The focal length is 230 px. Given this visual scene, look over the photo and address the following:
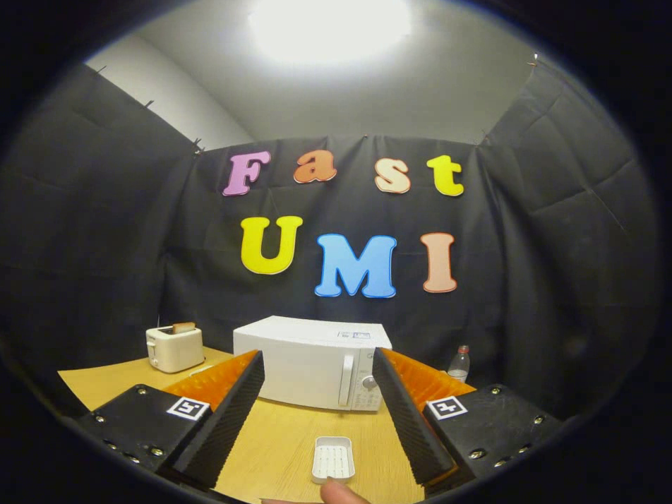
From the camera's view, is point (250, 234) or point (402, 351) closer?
point (402, 351)

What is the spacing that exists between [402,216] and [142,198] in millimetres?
1294

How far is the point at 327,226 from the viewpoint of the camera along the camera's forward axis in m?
1.022

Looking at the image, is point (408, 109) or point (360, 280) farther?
point (408, 109)

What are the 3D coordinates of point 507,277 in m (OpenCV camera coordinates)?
(0.767, 0.120, 0.821)

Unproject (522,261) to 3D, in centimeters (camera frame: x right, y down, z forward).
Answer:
(81.6, 3.5, 77.0)

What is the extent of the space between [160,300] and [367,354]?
1.089 meters

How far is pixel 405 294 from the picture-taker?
918mm

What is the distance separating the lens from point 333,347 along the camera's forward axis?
0.474 m

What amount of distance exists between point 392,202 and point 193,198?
1072 millimetres

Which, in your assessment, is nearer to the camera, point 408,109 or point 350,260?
point 350,260

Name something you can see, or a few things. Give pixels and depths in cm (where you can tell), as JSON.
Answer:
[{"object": "wooden table", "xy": [280, 435]}, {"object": "white microwave", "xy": [305, 368], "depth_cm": 47.4}, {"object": "small clear bottle", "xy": [459, 366]}, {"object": "white toaster", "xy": [174, 349], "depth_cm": 55.0}, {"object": "small white ribbed tray", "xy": [334, 459]}]

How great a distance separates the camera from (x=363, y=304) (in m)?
0.917

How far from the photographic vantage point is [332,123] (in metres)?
2.190

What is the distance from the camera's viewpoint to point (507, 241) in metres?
0.845

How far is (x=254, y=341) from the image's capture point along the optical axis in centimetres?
49.7

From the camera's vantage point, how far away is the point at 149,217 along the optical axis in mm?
890

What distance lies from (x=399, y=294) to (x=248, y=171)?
42.06 inches
